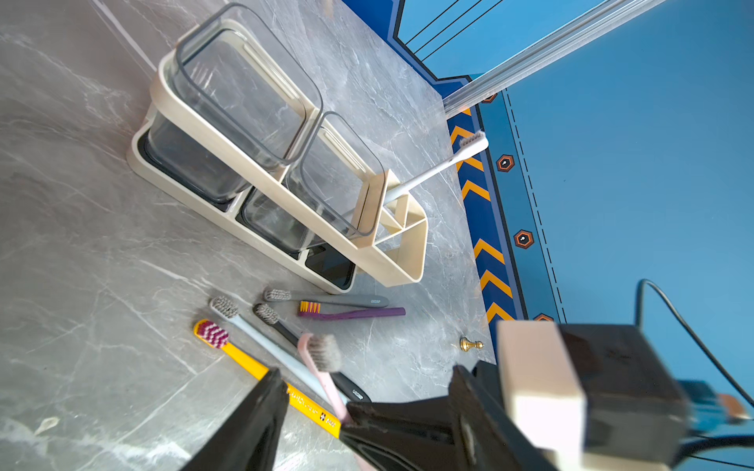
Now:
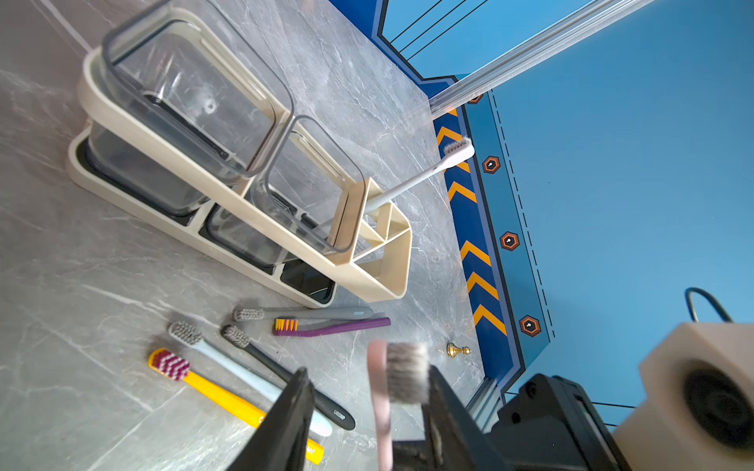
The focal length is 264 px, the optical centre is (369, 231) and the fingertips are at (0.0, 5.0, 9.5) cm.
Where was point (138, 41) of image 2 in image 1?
[198, 47]
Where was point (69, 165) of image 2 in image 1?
[131, 155]
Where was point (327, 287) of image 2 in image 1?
[346, 276]
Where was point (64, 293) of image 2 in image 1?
[126, 266]
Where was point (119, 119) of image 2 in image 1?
[183, 113]
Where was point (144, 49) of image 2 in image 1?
[201, 53]
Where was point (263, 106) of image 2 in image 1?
[294, 104]
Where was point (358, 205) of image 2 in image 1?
[379, 194]
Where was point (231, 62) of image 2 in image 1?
[269, 65]
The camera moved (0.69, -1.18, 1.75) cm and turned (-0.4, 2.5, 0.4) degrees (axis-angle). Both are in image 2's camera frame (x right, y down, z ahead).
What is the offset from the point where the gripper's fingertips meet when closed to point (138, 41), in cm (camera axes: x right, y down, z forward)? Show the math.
Same point in image 1: (198, 47)
Lens distortion: small
Corrected for the turn = (198, 47) rotated by (0.4, -2.5, -0.4) degrees = (179, 40)
Shift in x = 179 - 138 = 41 px
Pixels from centre = 179 - 369 = -190 px
Depth = (focal length * move right - pixels from centre * move ahead) / shift = (264 * 0.69 - (-190) * 1.75) / 41 = (182.16 - (-332.5)) / 41 = 514.66 / 41 = 12.6 cm
Right of the camera: about -11.0 cm
Down from the camera: about -8.5 cm
Offset = (right, down, depth) - fingertips = (-11.0, -8.5, 12.6) - (0.0, 5.0, 9.5) = (-11.0, -13.5, 3.1) cm
If I closed now, would that point be between the fingertips? no
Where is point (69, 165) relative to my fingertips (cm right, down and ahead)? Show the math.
Same point in image 1: (131, 155)
Lens distortion: small
Corrected for the turn = (131, 155) rotated by (0.4, -2.5, -0.4) degrees = (108, 152)
Shift in x = 108 - 69 = 39 px
Pixels from centre = 108 - 369 = -261 px
Depth = (focal length * move right - pixels from centre * move ahead) / shift = (264 * 0.69 - (-261) * 1.75) / 39 = (182.16 - (-456.75)) / 39 = 638.91 / 39 = 16.4 cm
Right of the camera: about -18.6 cm
Down from the camera: about -3.9 cm
Offset = (right, down, depth) - fingertips = (-18.6, -3.9, 16.4) - (0.0, 5.0, 9.5) = (-18.6, -8.9, 6.9) cm
If I closed now, would that point be between the fingertips? no
